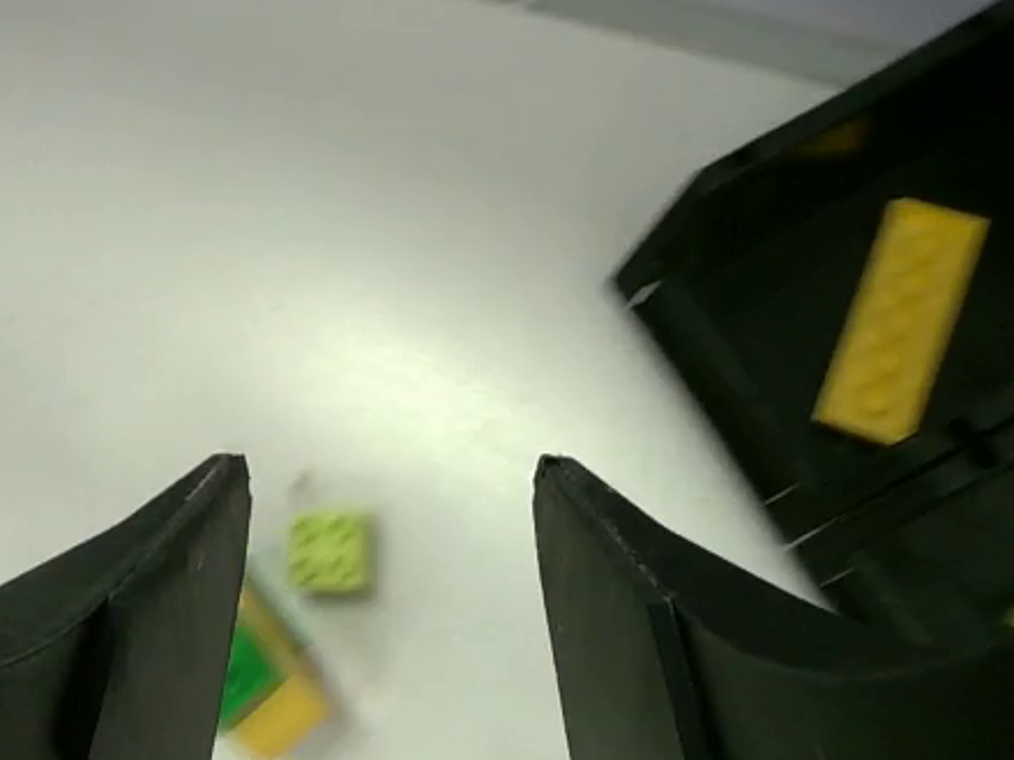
Is the long yellow brick @ x=902, y=316 small enough across to fit a 2.5 inches opening? True or false? -> True
What's the as-the-crow-flies distance from the long yellow brick @ x=902, y=316 to the black tray @ x=710, y=238 (inches)? Round it. Leave out the unit. -> 3
Please report the distance between the lens and the black tray @ x=710, y=238. Give it in inches. Round it. Leave out the unit. -> 14
